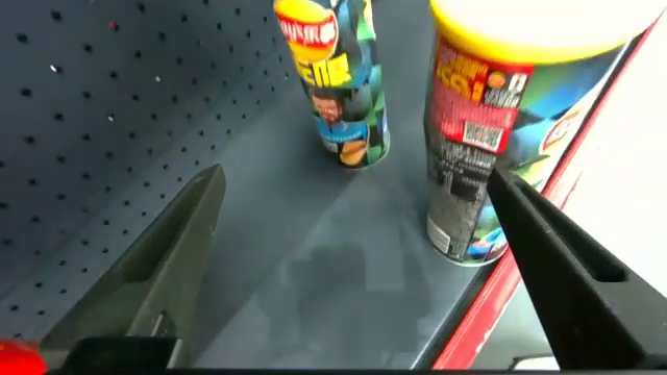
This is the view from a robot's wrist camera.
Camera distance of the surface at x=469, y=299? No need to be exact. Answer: 10 in
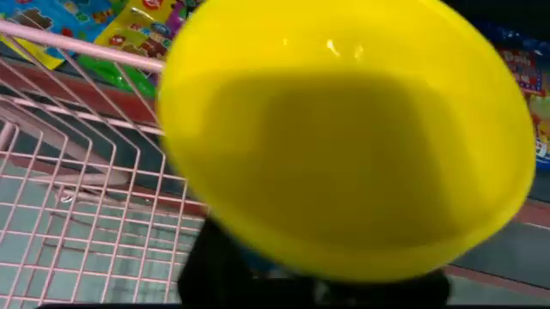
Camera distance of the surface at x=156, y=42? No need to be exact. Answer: 15 in
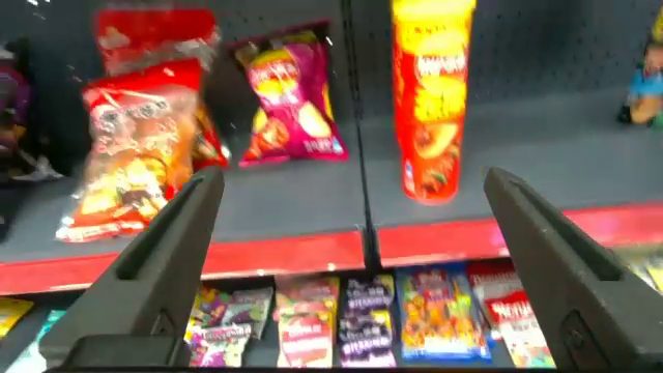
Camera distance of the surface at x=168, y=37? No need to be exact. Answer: 21 in
